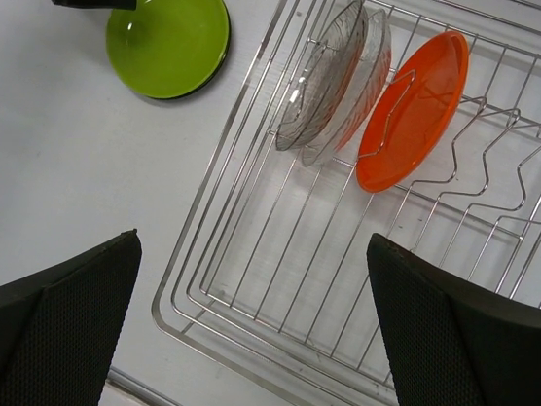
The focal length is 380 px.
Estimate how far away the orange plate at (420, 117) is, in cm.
30.3
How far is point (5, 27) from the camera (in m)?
0.508
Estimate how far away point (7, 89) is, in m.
0.507
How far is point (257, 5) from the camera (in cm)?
44.6
